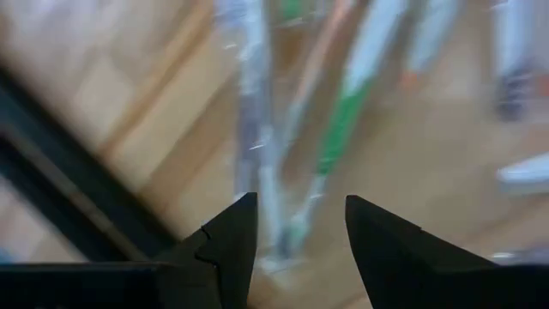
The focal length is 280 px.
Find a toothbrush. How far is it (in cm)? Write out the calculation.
Position in the image: (439, 14)
Edge pixels: (413, 35), (440, 47)
Size in pixels = sqrt((440 - 413)^2 + (47 - 35)^2) = 30 px
Actual size ≈ 1.4 cm
Distance from the camera = focal length * actual size / size in pixels = 280 * 1.4 / 30 = 13.1 cm
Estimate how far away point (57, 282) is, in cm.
3.6
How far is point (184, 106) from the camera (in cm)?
17.7
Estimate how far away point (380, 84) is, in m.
0.141
